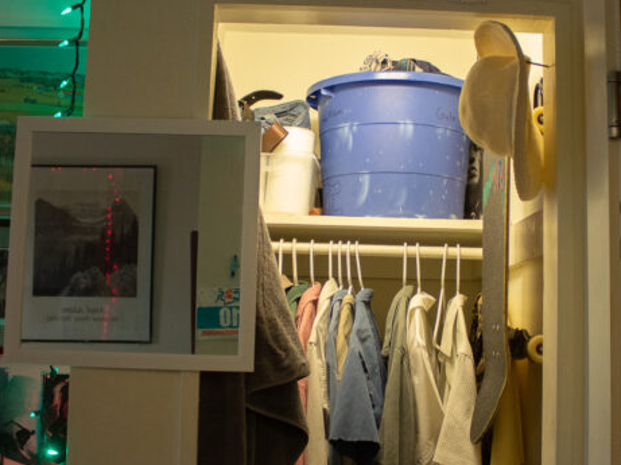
Measured from the camera, the point at 189,325 is 6.9ft away.
Measured from the camera, the straw hat is 7.6ft away.
Measured from the camera, the point at 399,131 is 8.9ft away.
Measured from the camera, the white closet rod at 380,251 is 9.3ft away.
Measured from the camera, the blue plastic storage bin at 391,144 is 8.9ft away.
Measured from the camera, the point at 119,51 is 7.0ft away.
